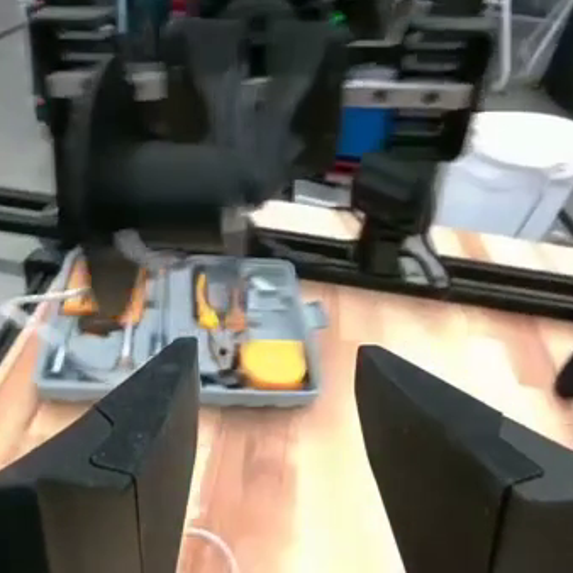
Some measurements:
How far away does the grey tool case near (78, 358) sit from the point where this was shot?

18.9 inches

left or right of the gripper, the grey tool case?

left

